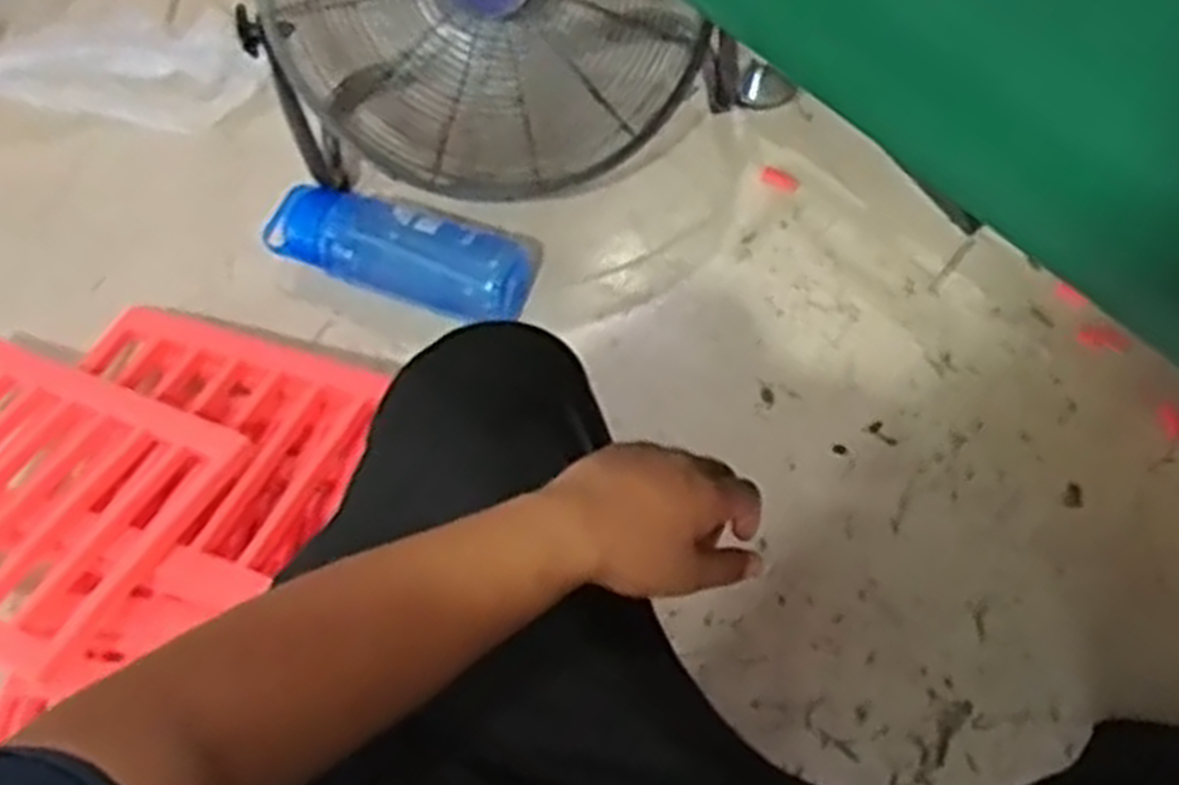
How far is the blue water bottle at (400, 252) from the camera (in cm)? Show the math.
Edges: (271, 214), (530, 290)
Physical size ~ 30.9 cm
Size in pixels = sqrt((530 - 271)**2 + (290 - 214)**2) = 270 px
Focal length ~ 1140 px
Distance = focal length * physical size / size in pixels = 1140 * 30.9 / 270 = 130.5 cm
